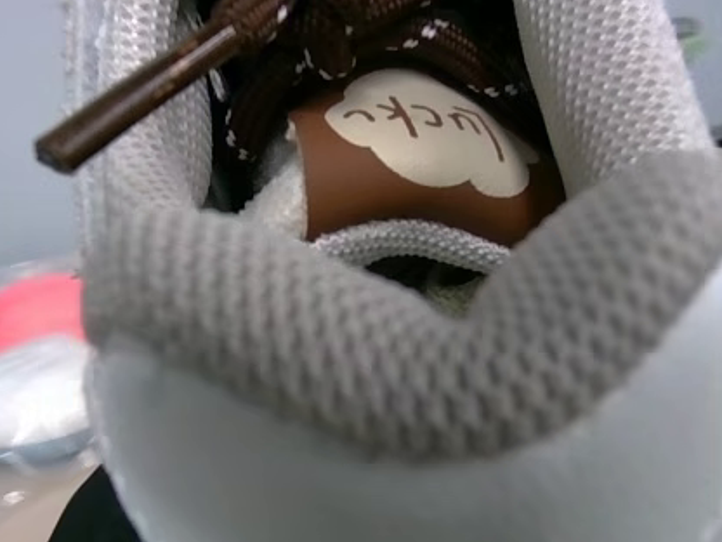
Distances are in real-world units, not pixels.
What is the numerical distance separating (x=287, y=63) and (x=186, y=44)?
0.015 meters

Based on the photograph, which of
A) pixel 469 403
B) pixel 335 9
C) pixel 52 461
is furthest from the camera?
pixel 52 461

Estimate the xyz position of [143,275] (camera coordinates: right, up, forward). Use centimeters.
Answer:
(-1.7, 0.0, 5.3)

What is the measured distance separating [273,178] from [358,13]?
0.020 metres

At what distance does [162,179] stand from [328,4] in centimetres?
2.6

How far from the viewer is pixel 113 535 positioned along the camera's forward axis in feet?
0.212

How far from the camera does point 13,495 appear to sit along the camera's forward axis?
0.345 meters

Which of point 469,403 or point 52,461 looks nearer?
point 469,403

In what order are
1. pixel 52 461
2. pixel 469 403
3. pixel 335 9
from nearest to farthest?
pixel 469 403, pixel 335 9, pixel 52 461

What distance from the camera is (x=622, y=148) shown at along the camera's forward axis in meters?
0.064

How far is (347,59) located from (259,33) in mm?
12

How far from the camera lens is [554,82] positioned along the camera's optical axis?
0.071 m

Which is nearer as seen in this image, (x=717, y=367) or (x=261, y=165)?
(x=717, y=367)

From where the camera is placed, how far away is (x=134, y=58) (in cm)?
6.7

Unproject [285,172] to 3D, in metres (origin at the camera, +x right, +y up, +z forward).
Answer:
(-0.008, 0.011, 0.077)

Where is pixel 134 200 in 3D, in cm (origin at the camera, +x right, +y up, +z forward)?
(-2.0, 0.6, 6.3)

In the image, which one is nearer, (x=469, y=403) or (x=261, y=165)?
(x=469, y=403)

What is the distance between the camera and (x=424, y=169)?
7.6cm

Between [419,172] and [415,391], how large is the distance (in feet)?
0.102

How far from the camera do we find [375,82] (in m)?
0.079

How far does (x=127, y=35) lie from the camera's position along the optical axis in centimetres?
6.8

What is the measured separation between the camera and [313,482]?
53 mm

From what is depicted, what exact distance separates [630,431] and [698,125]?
3.0 cm
